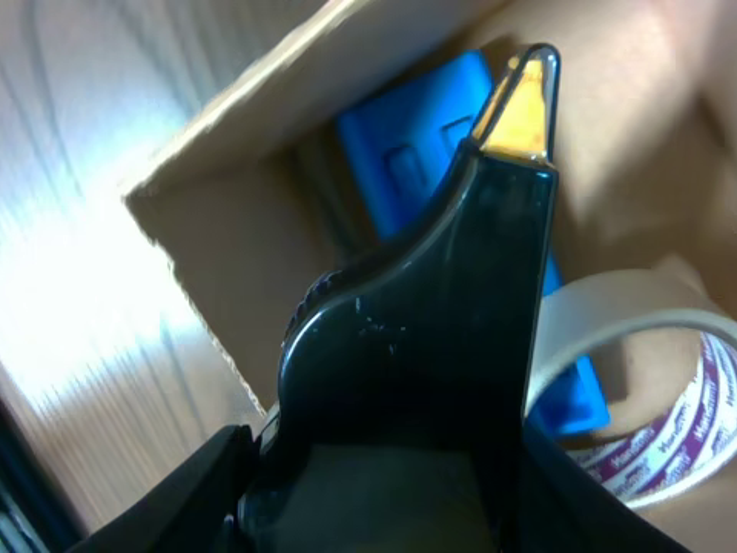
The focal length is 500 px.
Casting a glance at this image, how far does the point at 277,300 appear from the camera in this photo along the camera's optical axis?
160 millimetres

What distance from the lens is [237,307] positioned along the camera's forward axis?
13.9 centimetres

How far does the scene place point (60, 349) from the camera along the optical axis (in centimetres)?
27.0

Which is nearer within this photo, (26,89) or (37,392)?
(26,89)

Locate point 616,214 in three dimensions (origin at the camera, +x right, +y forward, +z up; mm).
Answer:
(90, 179, 23)

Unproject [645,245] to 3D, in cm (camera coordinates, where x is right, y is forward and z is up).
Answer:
(10.2, 18.0, 1.2)

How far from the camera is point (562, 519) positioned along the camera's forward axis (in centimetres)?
6.0

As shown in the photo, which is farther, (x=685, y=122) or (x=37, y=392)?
(x=37, y=392)

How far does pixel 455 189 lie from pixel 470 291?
15 millimetres

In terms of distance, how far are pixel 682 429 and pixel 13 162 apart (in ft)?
1.041

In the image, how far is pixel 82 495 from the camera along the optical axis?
1.011 feet

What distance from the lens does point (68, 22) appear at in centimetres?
20.4

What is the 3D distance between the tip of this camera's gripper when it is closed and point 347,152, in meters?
0.114

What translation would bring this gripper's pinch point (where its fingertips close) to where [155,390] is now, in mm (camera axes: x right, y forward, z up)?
(-113, 169, -26)

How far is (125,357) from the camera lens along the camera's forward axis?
0.261 metres

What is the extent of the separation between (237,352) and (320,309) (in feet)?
0.211

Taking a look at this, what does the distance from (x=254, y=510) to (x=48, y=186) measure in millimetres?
220

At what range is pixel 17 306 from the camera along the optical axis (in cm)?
26.6

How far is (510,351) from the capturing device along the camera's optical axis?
0.075 meters

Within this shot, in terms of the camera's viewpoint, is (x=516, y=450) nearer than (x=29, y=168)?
Yes

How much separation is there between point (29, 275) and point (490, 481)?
0.866 ft

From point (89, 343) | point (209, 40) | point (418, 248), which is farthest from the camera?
point (89, 343)

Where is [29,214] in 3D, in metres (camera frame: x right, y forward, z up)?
(-0.164, 0.243, 0.030)

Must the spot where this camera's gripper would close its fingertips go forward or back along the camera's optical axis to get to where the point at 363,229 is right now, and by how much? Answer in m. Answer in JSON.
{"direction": "forward", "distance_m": 0.109}

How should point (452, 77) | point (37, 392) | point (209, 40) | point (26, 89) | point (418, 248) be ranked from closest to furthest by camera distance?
point (418, 248), point (452, 77), point (209, 40), point (26, 89), point (37, 392)

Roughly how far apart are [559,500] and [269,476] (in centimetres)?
4.4

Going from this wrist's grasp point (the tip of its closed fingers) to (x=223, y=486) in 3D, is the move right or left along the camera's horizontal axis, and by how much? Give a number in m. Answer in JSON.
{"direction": "left", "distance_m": 0.022}
